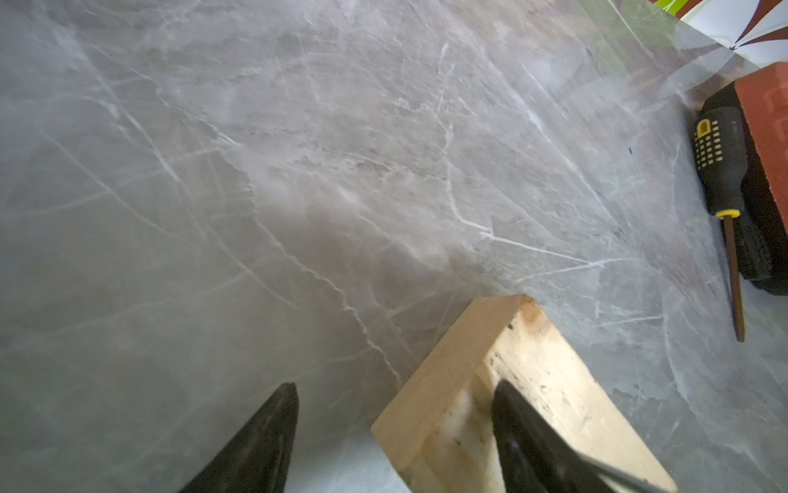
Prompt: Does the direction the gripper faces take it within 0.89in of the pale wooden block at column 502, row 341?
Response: no

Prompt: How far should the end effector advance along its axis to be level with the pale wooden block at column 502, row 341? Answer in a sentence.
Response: Only counting the approach direction, the pale wooden block at column 502, row 341 is forward of the fingertip plane by 1.5cm.

